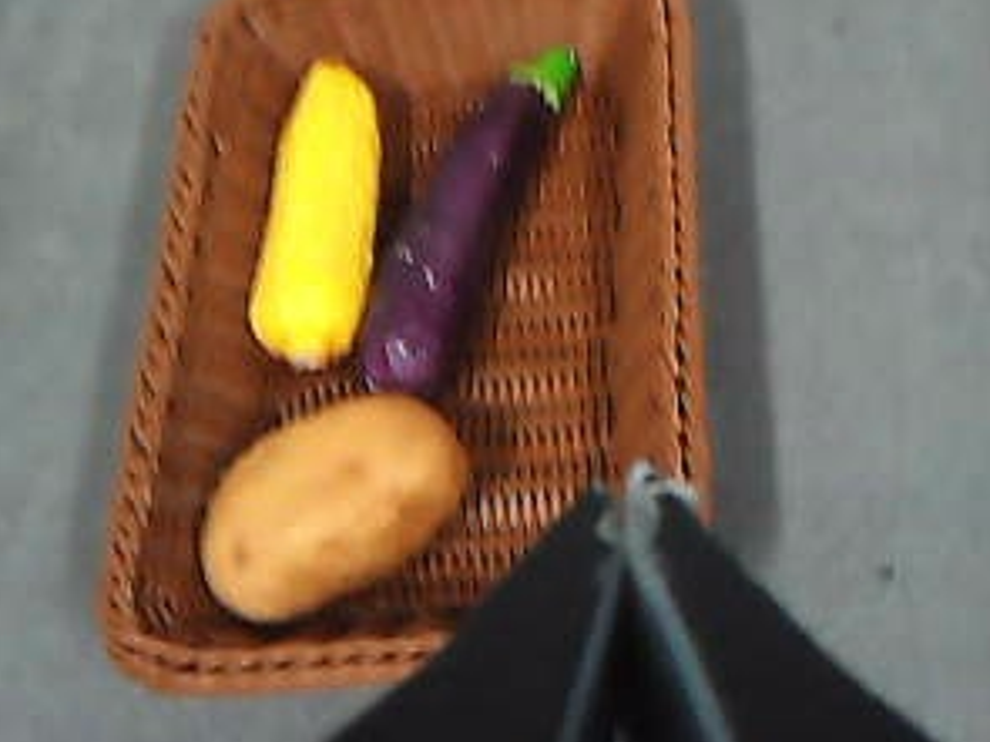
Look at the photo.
Question: Width of the yellow corn cob at 323,216 please. Use a full sentence.
Answer: A gripper closing on the yellow corn cob at 323,216 needs an opening of about 3.8 cm.

Question: Before I do anything, I need to know how wide the purple eggplant at 434,273 is. Use a full sentence.
Answer: The real-world width of the purple eggplant at 434,273 is close to 3.2 cm.

Question: How long is the potato at 343,491? Use a full sentence.
Answer: At full length, the potato at 343,491 measures close to 8.8 cm.

Question: How much jaw opening does the potato at 343,491 require? Use a full sentence.
Answer: The breadth of the potato at 343,491 is about 5.5 cm.

Question: Compute the depth of the purple eggplant at 434,273 in camera coordinates. Use a full sentence.
Answer: The camera is separated from the purple eggplant at 434,273 by 53.4 cm.

Question: In terms of depth, which comes first from the camera: the potato at 343,491 or the basket at 585,374? Use a full sentence.
Answer: Between the potato at 343,491 and the basket at 585,374, the lens is nearest to the potato.

Question: How far does the camera sit from the yellow corn cob at 323,216? Use a full sentence.
Answer: The image puts the yellow corn cob at 323,216 at a depth of 55.2 cm.

